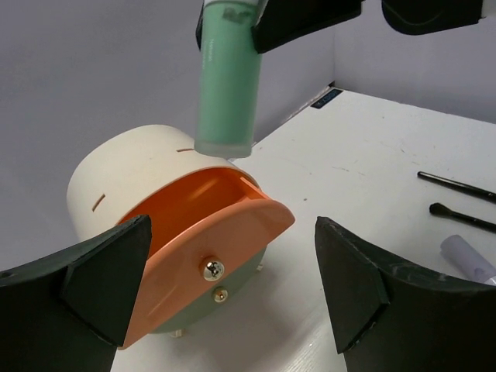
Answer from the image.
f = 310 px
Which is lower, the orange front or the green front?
The green front is under the orange front.

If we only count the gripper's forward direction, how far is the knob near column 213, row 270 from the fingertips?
0.035 metres or so.

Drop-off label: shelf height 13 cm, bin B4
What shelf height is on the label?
The label gives a shelf height of 13 cm.

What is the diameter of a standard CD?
A standard CD is 12 cm in diameter.

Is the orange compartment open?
Yes, it is open.

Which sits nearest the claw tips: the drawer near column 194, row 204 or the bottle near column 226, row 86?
The bottle is the nearer one.

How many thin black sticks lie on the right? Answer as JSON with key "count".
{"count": 2}

